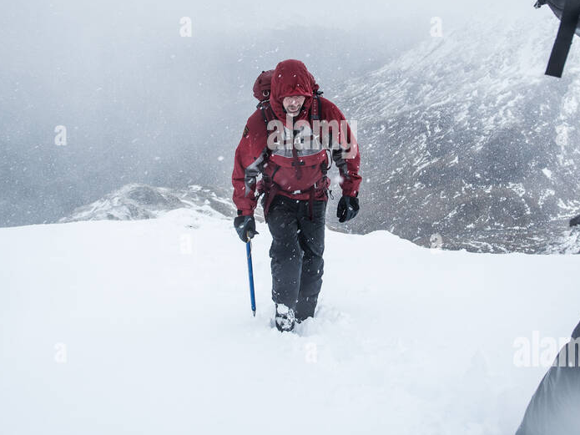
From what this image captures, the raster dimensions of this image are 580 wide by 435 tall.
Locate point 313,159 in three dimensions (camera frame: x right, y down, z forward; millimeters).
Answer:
(216, -544, 4204)

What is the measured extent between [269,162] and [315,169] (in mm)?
428

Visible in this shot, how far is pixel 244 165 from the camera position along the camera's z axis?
4317 mm

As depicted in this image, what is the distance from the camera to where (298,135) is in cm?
414

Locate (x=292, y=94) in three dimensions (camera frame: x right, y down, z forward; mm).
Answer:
(26, -1092, 4019)

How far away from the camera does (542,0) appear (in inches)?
74.6

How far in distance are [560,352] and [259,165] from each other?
9.40 feet

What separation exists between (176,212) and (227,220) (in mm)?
1142

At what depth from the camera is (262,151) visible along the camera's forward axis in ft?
13.8

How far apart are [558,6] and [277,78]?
8.58ft

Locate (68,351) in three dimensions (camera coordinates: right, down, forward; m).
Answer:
(-1.75, 1.03, 3.93)

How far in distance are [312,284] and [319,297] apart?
84 centimetres

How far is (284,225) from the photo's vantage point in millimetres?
4273

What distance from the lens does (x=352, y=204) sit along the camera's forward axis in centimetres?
476

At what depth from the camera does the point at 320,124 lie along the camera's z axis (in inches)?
166

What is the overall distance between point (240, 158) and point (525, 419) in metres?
3.05

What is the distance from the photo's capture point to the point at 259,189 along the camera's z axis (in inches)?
177

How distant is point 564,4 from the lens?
160 cm
